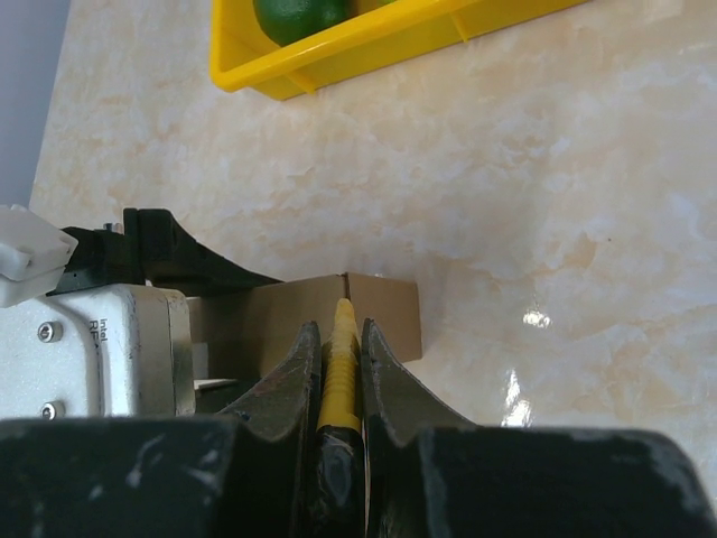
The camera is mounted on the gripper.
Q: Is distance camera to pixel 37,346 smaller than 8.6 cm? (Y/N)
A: N
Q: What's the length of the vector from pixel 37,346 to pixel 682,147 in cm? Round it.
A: It comes to 29 cm.
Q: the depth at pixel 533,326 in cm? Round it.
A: Around 26 cm.
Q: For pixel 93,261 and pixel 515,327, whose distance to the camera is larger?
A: Probably pixel 515,327.
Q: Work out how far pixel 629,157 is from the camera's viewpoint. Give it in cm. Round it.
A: Close to 24 cm.
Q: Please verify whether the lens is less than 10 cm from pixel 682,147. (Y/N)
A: N
